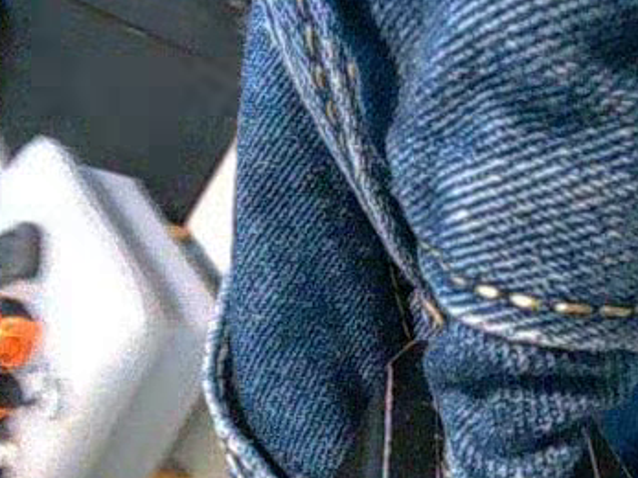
[request] Which of the spot at (469, 352) and the spot at (214, 401) is at the greater distance from the camera? Return JSON.
[reply] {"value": "spot at (214, 401)"}
[request] Could you check which is nearer to the camera, the spot at (572, 320) or the spot at (238, 219)? Return JSON.
[reply] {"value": "spot at (572, 320)"}
[request] Which is nearer in depth, the spot at (234, 443) or the spot at (48, 471)? Return JSON.
[reply] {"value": "spot at (234, 443)"}
[request] Find the depth of the spot at (241, 451). In mm, please. No need to be exact. Return JSON.
[reply] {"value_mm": 106}
[request] Calculate the distance from the spot at (234, 443) to the spot at (572, 320). In mm, please. No need to be exact. Return JSON.
[reply] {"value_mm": 59}
